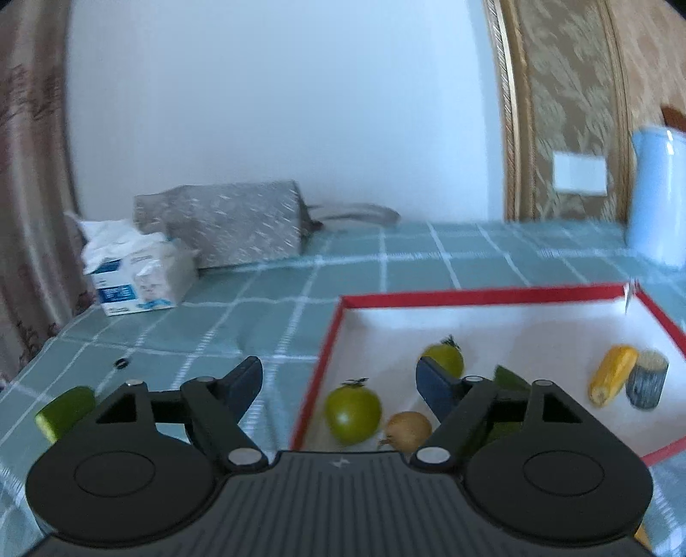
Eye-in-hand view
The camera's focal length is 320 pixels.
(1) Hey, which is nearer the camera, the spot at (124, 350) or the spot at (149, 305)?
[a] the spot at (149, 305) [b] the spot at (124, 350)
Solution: b
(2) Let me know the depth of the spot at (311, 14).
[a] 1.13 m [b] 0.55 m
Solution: b
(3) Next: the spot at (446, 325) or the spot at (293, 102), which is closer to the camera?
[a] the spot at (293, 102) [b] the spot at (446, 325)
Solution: b
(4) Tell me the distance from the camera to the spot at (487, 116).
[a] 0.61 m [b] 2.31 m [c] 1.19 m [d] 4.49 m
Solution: a
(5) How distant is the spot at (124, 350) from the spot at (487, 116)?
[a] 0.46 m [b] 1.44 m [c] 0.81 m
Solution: c
